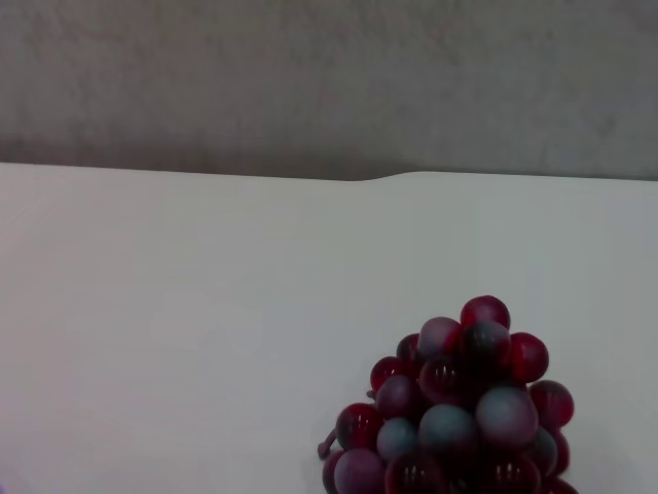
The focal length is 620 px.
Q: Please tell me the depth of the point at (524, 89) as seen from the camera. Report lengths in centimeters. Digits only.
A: 45.5
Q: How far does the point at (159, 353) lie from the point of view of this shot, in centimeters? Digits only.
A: 32.5
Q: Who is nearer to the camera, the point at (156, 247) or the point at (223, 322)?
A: point at (223, 322)
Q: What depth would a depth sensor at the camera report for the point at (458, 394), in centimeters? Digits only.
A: 19.3
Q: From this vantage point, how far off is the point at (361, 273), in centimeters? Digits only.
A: 38.5
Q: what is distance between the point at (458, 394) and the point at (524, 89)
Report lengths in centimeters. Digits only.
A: 32.2
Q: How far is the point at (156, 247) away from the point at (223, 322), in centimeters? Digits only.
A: 9.9
